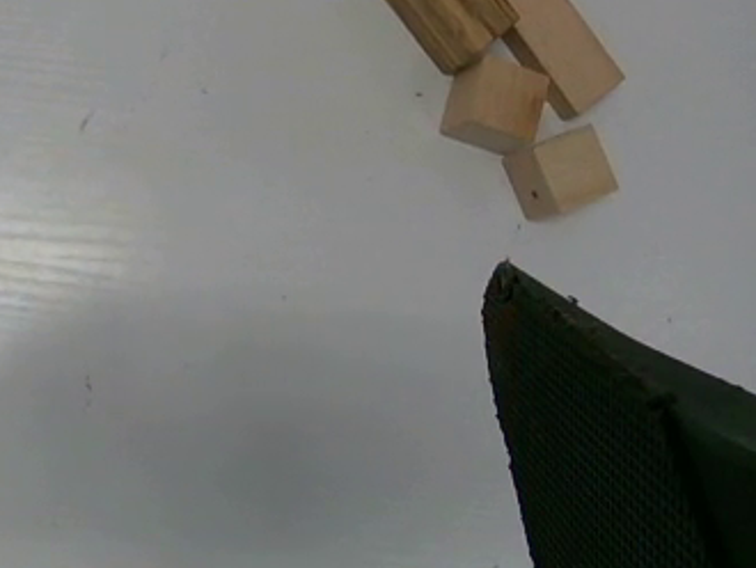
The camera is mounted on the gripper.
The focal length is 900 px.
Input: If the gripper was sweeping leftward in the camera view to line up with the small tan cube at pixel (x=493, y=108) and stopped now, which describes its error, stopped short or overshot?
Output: Overshot.
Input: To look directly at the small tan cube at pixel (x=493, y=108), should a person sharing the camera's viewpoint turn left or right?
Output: Right.
